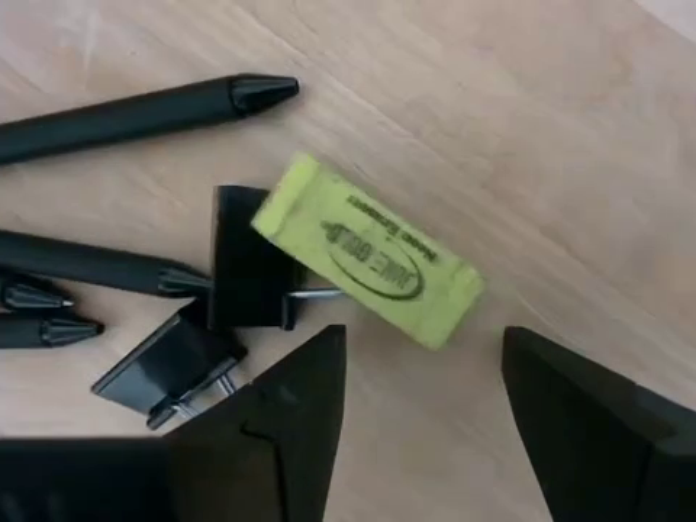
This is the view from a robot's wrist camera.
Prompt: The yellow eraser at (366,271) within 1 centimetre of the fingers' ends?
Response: no

